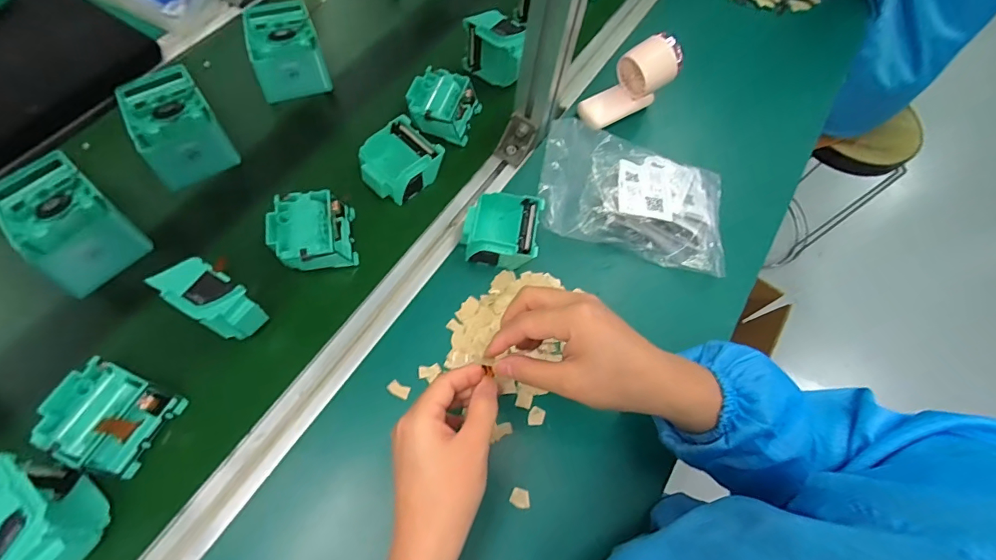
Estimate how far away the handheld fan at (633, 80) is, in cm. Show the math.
Endpoints: (674, 37), (592, 127)
Real span ≈ 14.9 cm
Span in pixels = √((674 − 592)² + (127 − 37)²) = 122 px
Focal length ≈ 460 px
Distance from the camera = focal length × real span ÷ span in pixels = 460 × 14.9 ÷ 122 = 56.2 cm
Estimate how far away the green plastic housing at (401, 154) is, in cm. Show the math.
Endpoints: (422, 135), (374, 193)
Real span ≈ 8.7 cm
Span in pixels = √((422 − 374)² + (193 − 135)²) = 75 px
Distance from the camera = focal length × real span ÷ span in pixels = 460 × 8.7 ÷ 75 = 53.4 cm
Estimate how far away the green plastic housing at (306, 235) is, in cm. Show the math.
Endpoints: (265, 230), (352, 230)
Real span ≈ 9.2 cm
Span in pixels = 352 − 265 = 87 px
Distance from the camera = focal length × real span ÷ span in pixels = 460 × 9.2 ÷ 87 = 48.6 cm
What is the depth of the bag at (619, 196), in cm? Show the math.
Endpoints: (541, 169), (718, 223)
Real span ≈ 21.3 cm
Span in pixels = √((718 − 541)² + (223 − 169)²) = 185 px
Distance from the camera = focal length × real span ÷ span in pixels = 460 × 21.3 ÷ 185 = 53.0 cm
